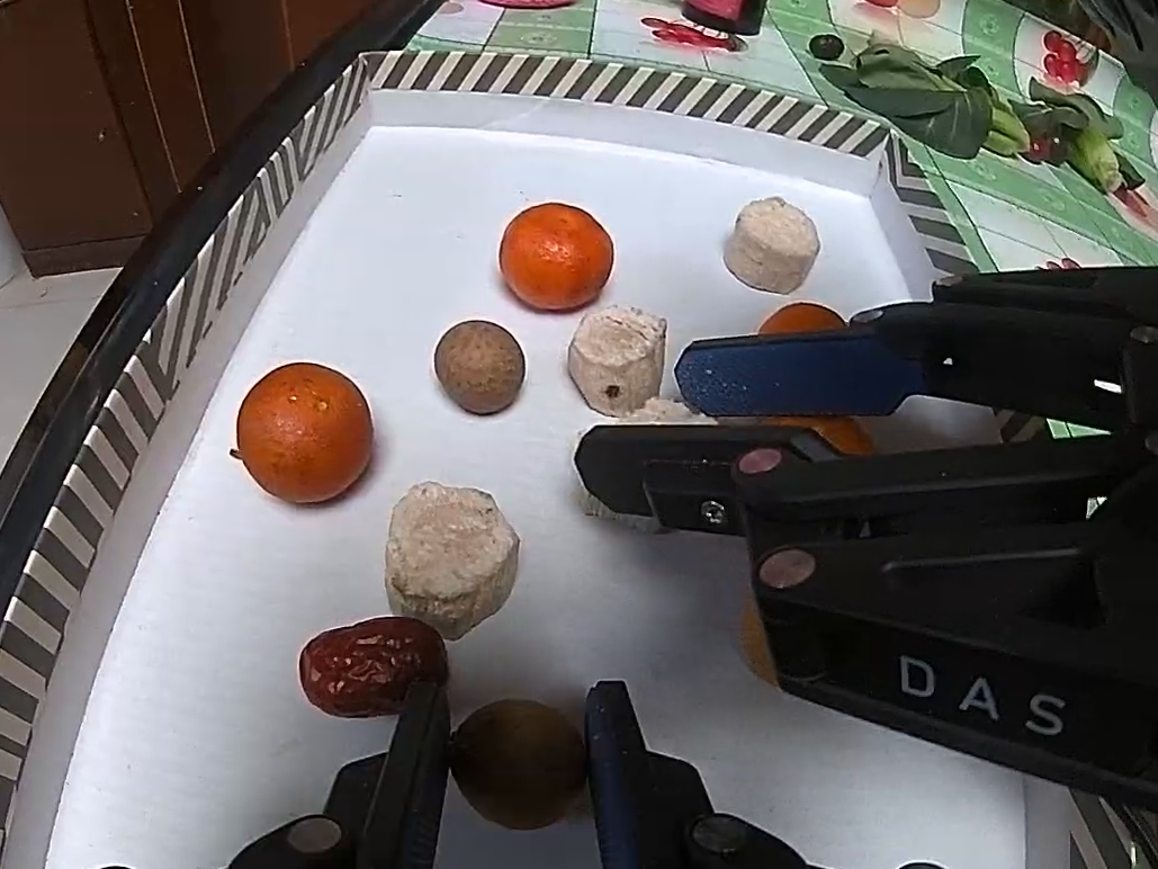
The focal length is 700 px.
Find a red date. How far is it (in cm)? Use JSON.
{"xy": [368, 666], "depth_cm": 12.5}
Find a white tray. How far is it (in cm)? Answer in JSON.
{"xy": [436, 91], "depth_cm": 24.2}
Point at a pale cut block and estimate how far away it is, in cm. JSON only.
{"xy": [448, 557], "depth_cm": 13.5}
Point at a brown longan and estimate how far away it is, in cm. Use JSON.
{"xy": [515, 759], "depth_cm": 11.3}
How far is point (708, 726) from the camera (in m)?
0.14
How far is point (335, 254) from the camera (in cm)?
20.7
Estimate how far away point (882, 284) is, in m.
0.22
